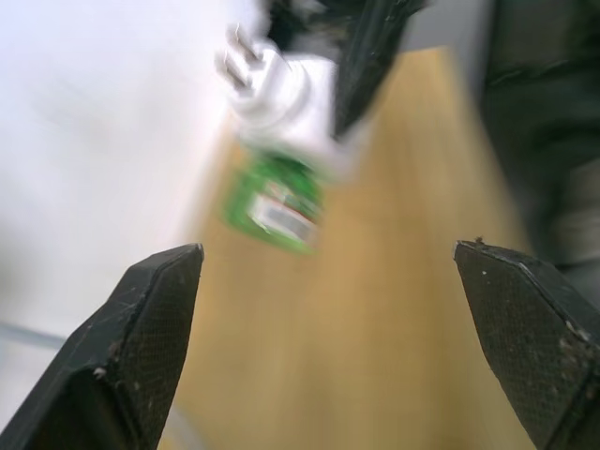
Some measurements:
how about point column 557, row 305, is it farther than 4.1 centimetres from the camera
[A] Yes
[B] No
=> A
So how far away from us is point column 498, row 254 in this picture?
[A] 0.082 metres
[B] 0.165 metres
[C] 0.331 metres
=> A
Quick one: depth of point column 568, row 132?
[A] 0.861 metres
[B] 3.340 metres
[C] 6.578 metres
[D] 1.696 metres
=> A
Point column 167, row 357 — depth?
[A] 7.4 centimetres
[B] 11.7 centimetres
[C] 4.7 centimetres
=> A
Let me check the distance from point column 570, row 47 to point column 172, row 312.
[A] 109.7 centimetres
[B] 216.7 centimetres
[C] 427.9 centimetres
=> A
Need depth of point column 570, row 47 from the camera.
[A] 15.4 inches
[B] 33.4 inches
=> B
